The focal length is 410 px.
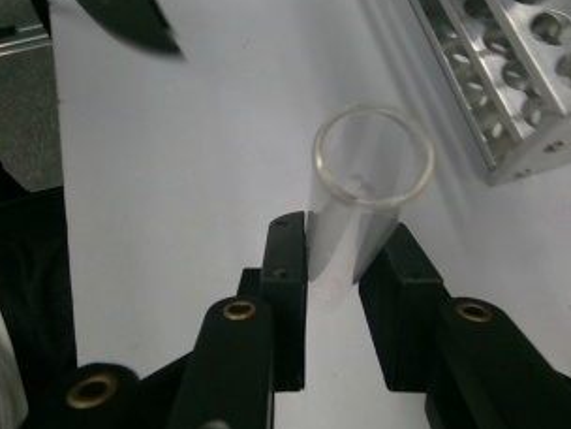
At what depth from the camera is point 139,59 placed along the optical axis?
0.909 feet

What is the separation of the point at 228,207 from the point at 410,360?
0.18 metres

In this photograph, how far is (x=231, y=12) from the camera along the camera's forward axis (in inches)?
11.16

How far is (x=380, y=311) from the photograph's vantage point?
83 mm

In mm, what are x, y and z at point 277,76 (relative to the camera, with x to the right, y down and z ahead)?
(-5, -90, 265)

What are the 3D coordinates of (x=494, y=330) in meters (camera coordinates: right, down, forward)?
(0.033, 0.018, 0.063)

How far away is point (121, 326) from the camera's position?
0.729ft

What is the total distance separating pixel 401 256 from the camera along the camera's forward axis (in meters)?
0.08

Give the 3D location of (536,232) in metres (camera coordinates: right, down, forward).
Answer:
(0.137, 0.010, 0.220)

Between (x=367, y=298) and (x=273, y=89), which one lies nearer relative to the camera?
(x=367, y=298)

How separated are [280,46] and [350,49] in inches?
1.81

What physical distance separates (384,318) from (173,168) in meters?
0.20

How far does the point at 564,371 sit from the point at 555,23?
0.538 ft

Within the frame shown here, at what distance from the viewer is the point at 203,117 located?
0.851 feet

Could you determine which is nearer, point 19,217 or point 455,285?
point 455,285

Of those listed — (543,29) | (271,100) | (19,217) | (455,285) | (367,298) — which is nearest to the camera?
(367,298)

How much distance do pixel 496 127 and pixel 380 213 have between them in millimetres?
187

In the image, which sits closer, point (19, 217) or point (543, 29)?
point (543, 29)

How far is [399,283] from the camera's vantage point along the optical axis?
7.3 cm

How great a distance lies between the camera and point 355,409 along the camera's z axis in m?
0.20

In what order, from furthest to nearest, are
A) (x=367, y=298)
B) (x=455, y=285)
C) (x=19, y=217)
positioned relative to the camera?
(x=19, y=217) → (x=455, y=285) → (x=367, y=298)

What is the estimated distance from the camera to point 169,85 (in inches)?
10.59

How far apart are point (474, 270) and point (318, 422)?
0.370 ft
